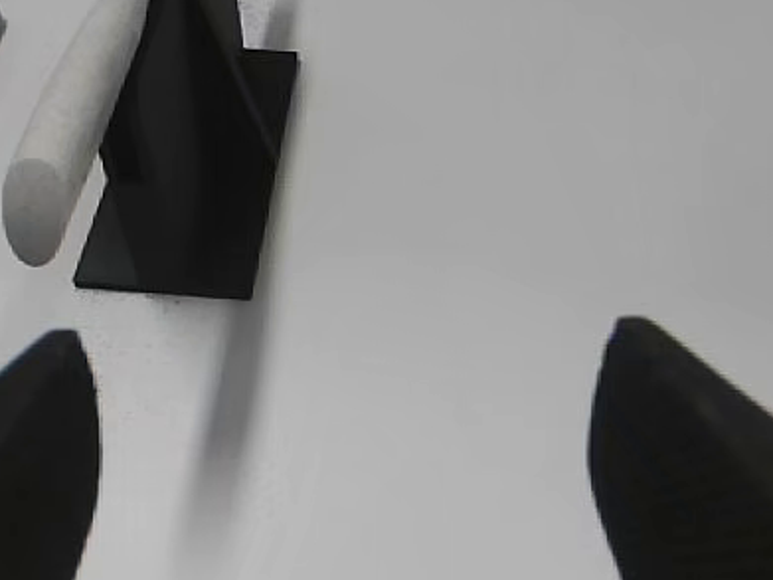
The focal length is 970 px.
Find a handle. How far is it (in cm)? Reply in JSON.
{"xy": [46, 177], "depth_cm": 27.2}
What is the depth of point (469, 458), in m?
0.374
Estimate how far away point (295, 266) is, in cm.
43.1
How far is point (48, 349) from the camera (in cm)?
10.6
